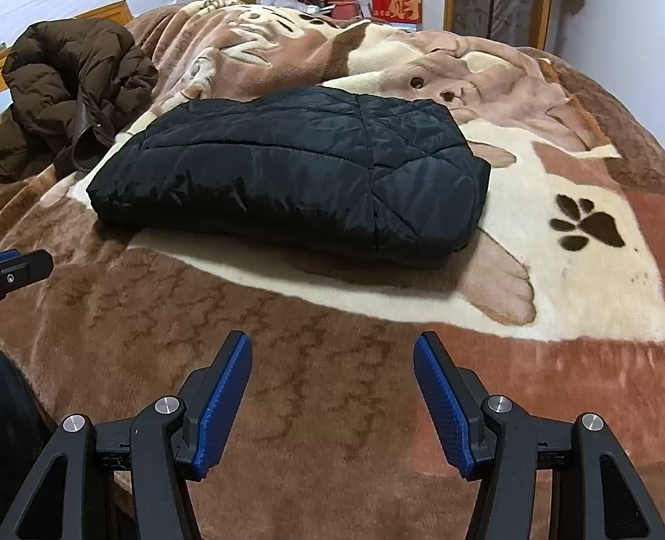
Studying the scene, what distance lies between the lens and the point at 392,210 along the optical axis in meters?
0.30

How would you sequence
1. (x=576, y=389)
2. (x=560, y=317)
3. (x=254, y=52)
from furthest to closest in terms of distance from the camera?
(x=254, y=52), (x=560, y=317), (x=576, y=389)

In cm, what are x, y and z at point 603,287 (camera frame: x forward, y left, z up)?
(29.3, -31.0, -2.5)

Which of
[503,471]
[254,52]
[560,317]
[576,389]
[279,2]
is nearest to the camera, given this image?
[503,471]

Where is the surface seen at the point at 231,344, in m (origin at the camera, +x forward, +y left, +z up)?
(0.106, 0.033, -0.025)

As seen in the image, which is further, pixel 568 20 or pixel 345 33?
pixel 568 20

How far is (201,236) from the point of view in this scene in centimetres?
39.6

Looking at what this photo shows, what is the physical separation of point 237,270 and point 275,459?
208mm

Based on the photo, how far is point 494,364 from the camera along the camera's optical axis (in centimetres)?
26.7

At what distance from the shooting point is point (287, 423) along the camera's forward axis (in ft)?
0.79

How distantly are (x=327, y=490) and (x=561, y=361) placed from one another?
0.24m

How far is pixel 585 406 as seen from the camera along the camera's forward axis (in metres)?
0.22

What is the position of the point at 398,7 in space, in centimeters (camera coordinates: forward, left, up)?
(196.5, -51.4, 200.8)

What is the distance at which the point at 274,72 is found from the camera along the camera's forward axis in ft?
2.12

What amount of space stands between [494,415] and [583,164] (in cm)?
57.0

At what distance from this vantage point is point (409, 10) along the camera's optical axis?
1.97 meters

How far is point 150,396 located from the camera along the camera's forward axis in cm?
24.9

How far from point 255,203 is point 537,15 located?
2.58 m

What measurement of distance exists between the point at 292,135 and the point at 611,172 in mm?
533

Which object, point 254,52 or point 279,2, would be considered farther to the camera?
point 279,2

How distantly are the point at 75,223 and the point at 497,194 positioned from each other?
25.95 inches

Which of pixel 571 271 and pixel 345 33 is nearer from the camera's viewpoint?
pixel 571 271

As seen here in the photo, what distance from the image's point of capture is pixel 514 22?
2.04 metres
